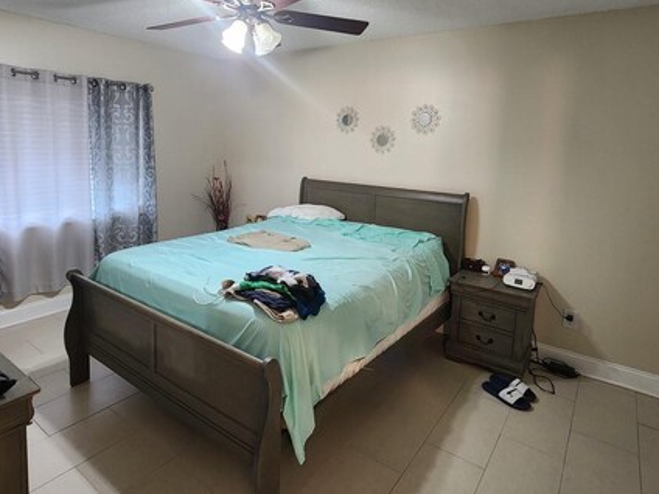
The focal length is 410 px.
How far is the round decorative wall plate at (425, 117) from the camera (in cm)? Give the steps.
Edges: (410, 119), (440, 119)
Actual size ≈ 26.1 cm
Size in pixels = 440 - 410 = 30 px
Depth = focal length × actual size / size in pixels = 410 × 26.1 / 30 = 356.7 cm
